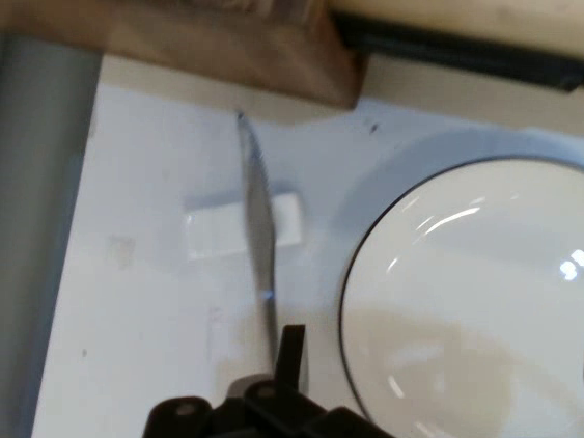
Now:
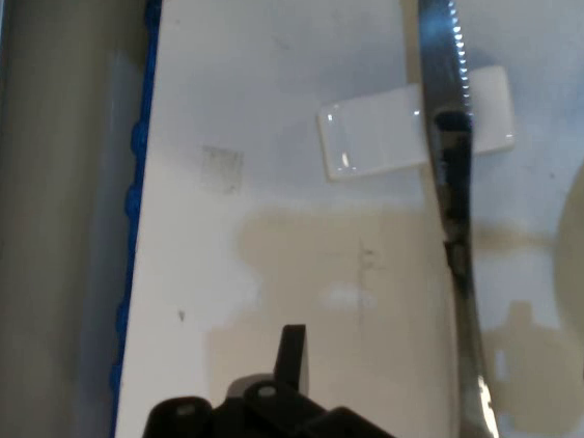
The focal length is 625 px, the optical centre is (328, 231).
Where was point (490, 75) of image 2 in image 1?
[288, 197]
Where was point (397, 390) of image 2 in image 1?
hidden
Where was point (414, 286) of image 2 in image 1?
[242, 334]
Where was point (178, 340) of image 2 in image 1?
[80, 371]
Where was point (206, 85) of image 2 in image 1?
[114, 195]
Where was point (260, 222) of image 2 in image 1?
[143, 288]
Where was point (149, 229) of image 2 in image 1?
[67, 291]
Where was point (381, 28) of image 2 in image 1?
[228, 165]
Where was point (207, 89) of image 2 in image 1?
[114, 197]
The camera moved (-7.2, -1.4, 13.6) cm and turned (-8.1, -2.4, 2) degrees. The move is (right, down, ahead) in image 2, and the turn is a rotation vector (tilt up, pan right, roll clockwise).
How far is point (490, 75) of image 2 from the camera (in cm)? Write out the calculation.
In image 1: (288, 197)
Lens distortion: small
Without the rotation = (288, 197) rotated by (8.1, 2.4, -2) degrees = (311, 108)
Parallax in x = 311 - 490 = -179 px
Pixels from centre = 311 - 328 = -17 px
Depth = (focal length * move right - pixels from centre * move ahead) / parallax = (625 * (-7.2) - (-17) * 13.6) / (-179) = (-4500 - (-231.2)) / (-179) = -4268.8 / (-179) = 23.8 cm
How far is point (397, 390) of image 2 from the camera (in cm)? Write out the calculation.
In image 1: hidden, so can't triangulate
Estimated depth ≈ 26.9 cm
